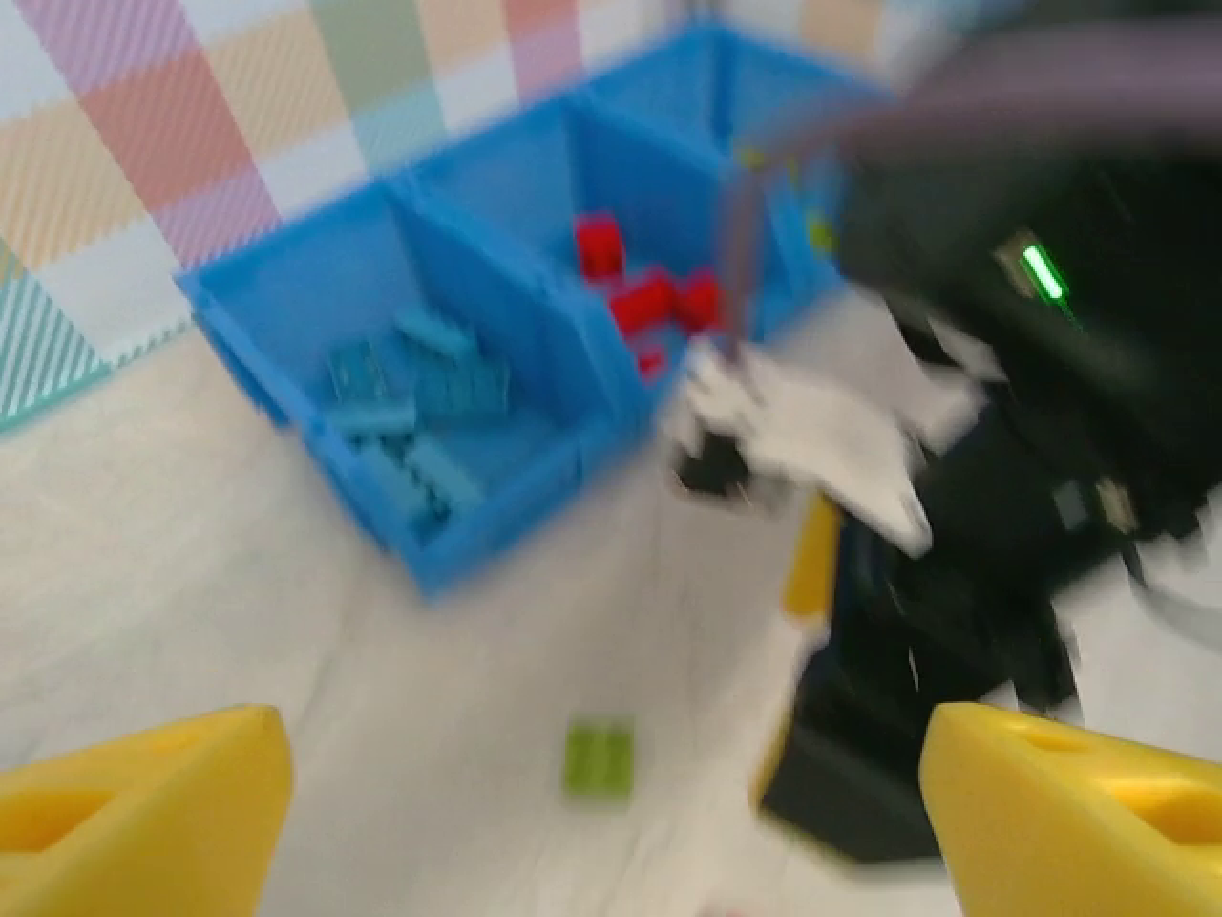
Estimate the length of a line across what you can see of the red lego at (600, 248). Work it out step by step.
Actual size ≈ 5.3 cm
Endpoints: (595, 214), (606, 280)
Size in the image = √((606 - 595)² + (280 - 214)²) = 67 px
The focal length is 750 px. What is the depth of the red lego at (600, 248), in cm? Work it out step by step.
Distance from the camera = focal length · actual size / size in the image = 750 · 5.3 / 67 = 59.3 cm
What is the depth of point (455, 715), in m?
0.38
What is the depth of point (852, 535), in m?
0.21
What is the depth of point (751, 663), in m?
0.39
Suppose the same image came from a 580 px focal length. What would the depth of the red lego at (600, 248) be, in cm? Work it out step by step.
Distance from the camera = focal length · actual size / size in the image = 580 · 5.3 / 67 = 45.9 cm
